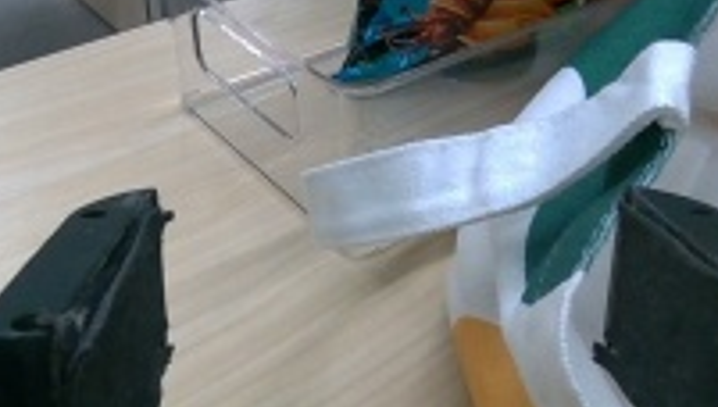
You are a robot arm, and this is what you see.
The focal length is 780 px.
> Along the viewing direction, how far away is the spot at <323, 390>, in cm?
26.8 centimetres
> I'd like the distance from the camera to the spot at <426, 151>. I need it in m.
0.199 metres
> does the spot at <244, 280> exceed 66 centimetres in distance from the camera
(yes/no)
no
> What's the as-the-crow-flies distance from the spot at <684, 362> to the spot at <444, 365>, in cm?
19.5 centimetres
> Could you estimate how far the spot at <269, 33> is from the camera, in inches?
18.4 inches
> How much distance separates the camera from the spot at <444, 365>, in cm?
27.9 centimetres
